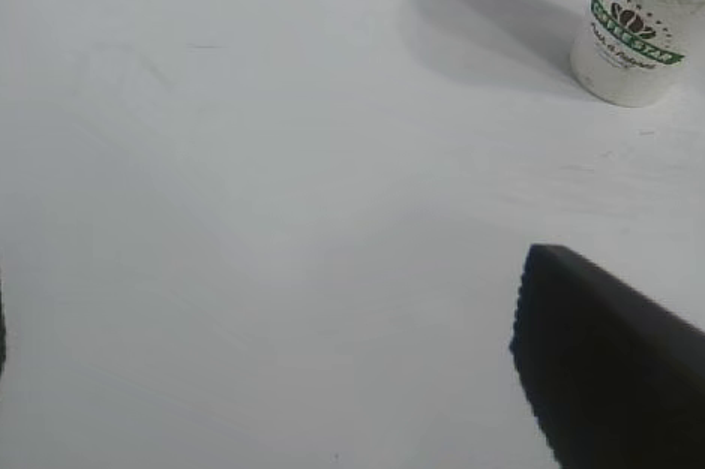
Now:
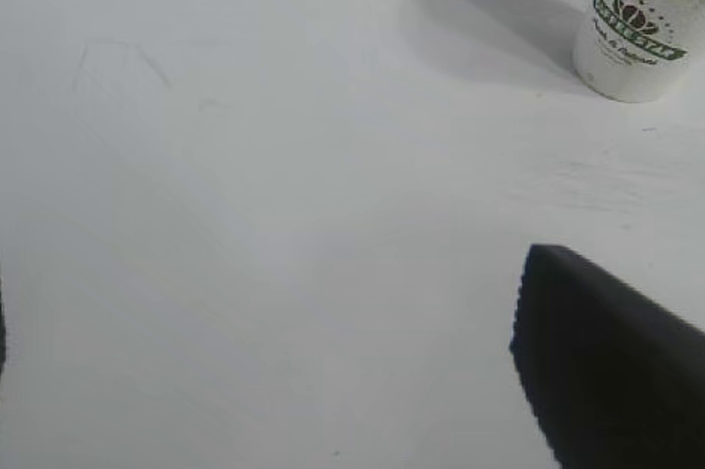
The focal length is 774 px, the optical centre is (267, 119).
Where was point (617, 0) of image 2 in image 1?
[614, 5]
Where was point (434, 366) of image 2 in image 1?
[433, 369]
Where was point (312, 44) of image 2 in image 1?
[312, 48]
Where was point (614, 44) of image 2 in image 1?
[612, 48]
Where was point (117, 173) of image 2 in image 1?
[118, 176]
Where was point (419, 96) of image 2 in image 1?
[418, 100]
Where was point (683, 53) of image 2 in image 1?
[680, 57]
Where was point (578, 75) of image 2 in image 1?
[576, 79]
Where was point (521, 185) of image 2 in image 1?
[519, 188]
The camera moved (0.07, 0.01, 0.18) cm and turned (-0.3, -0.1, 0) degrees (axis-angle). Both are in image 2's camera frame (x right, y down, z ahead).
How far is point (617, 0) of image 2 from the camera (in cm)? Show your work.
Match in image 1: (614, 5)
Lens distortion: small
With the camera's turn undone = (614, 5) rotated by (0.3, 0.1, 0) degrees = (616, 1)
Shift in x = 616 - 617 = -1 px, too small to triangulate
Estimated depth ~ 40.4 cm
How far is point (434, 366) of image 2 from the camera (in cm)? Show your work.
Match in image 1: (433, 369)
Lens distortion: small
With the camera's turn undone = (433, 369) rotated by (0.3, 0.1, 0) degrees = (434, 365)
Shift in y = 365 - 366 = -1 px, too small to triangulate
Estimated depth ~ 36.4 cm
